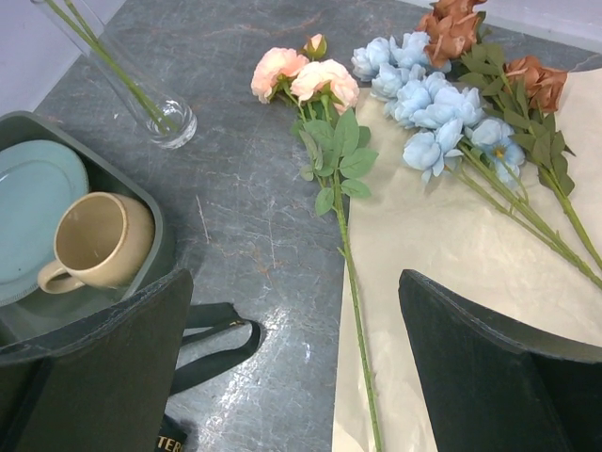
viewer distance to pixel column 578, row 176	37.0cm
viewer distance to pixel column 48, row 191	46.7cm
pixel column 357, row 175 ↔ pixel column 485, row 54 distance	17.6cm
